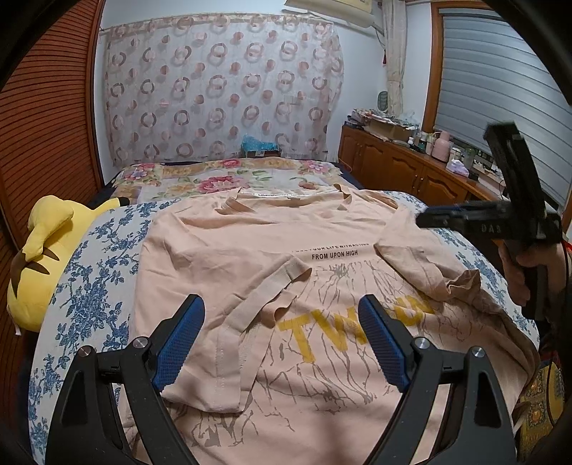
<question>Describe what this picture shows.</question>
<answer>A rumpled peach garment lies on a bed with a floral cover in a bedroom, with open gripper jaws in front and another black gripper held by a hand at the right.</answer>
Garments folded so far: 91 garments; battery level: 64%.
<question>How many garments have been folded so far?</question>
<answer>So far, 91 garments have been folded.</answer>
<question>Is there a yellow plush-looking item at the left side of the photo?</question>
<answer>Yes, a yellow plush-looking item is at the left side.</answer>
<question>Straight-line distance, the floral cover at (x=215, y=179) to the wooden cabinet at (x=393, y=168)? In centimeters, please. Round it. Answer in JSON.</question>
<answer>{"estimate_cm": 125}</answer>
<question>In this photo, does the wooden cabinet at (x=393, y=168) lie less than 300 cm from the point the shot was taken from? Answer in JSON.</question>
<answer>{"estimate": true}</answer>
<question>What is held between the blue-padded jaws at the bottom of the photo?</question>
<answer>Nothing</answer>
